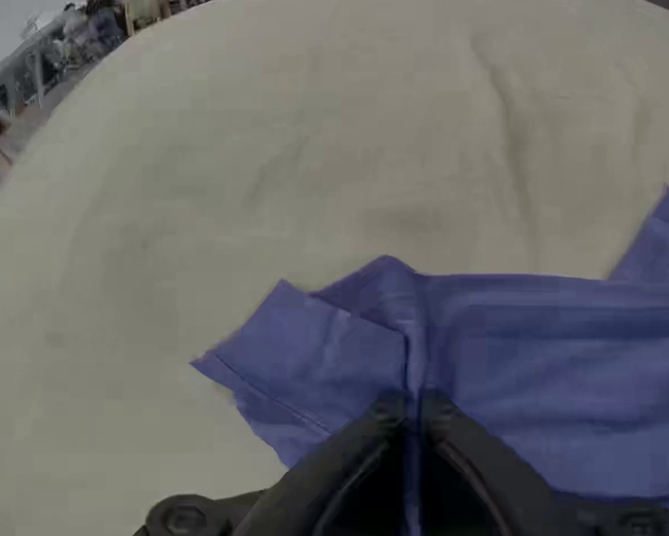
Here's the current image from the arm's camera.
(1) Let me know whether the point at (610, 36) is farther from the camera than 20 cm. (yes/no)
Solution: yes
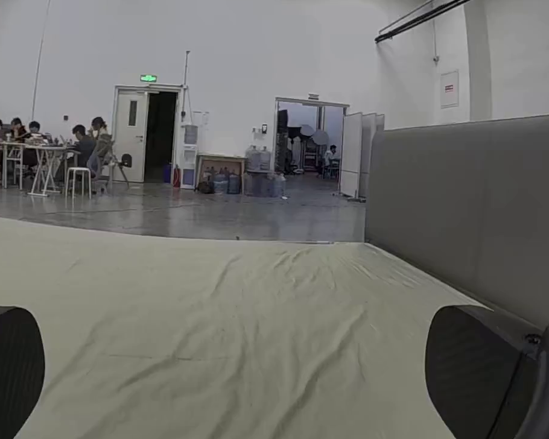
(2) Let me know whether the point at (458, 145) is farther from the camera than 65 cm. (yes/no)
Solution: yes
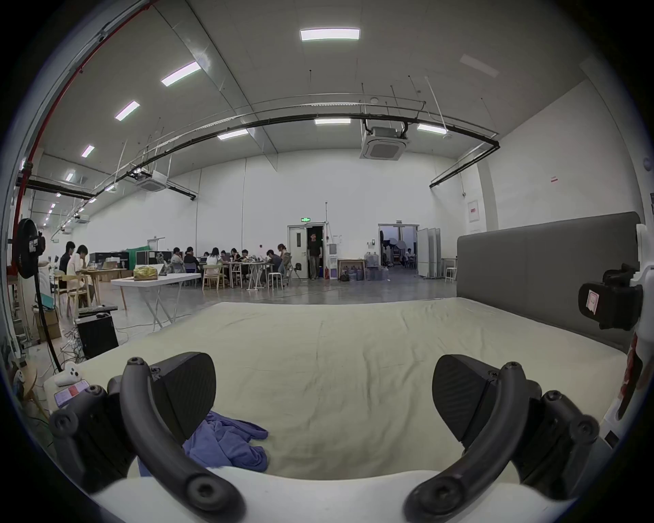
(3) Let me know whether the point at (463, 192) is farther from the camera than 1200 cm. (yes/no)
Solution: no
